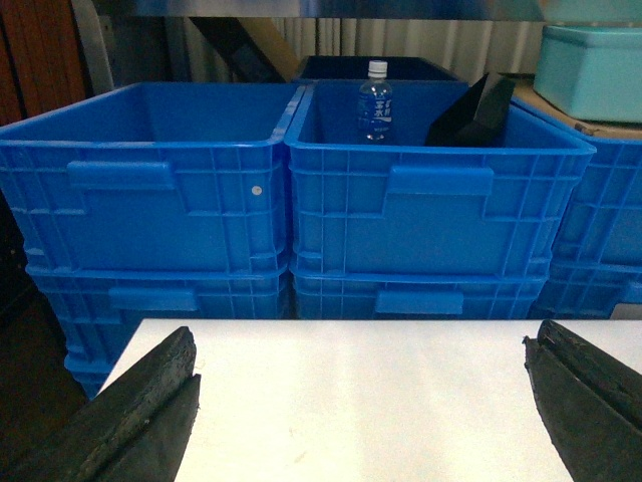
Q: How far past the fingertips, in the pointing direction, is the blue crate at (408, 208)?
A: 320mm.
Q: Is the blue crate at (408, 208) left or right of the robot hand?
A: Right.
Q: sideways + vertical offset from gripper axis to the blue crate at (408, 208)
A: 78mm to the right and 112mm down.
